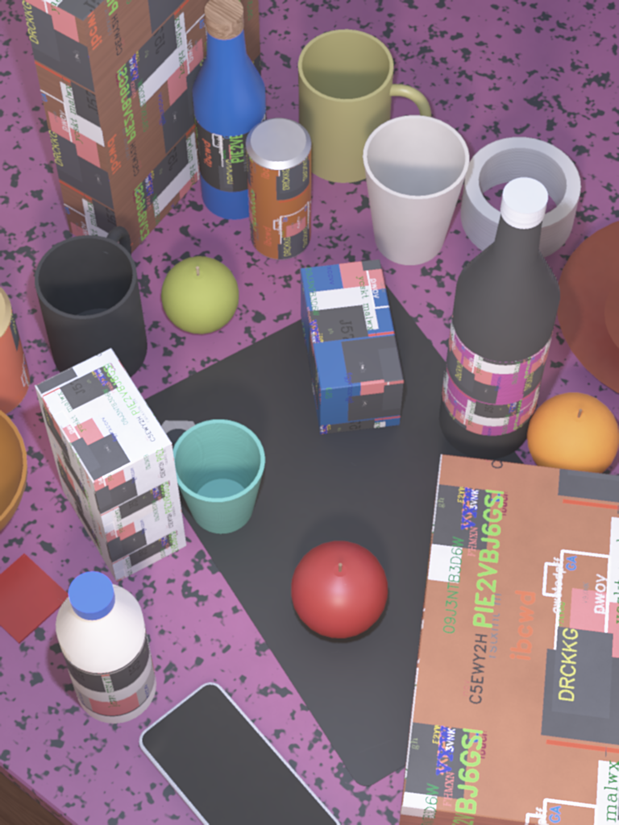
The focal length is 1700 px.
Say how much deeper the cup at (413,171) sits than the box at (114,463). Measure in m. Round it. Digits only. 0.3
Say how much deeper the mug at (92,290) sits than the spot at pixel (519,291). Measure in m. Round it. Digits only. 0.2
What distance is the spot at pixel (416,162) from the camera at (m)? Round it. Digits only. 1.5
How far is the mug at (92,290) located from the cup at (413,171) (m)? Round it. Digits only. 0.3
Depth reading at the spot at pixel (334,255) (m)? Round it. Digits only. 1.5
Is the spot at pixel (607,444) more than 0.6 m from where the picture was taken? True or false? true
From the camera, how far is the spot at pixel (546,586) (m)? Round it. Digits only. 1.3
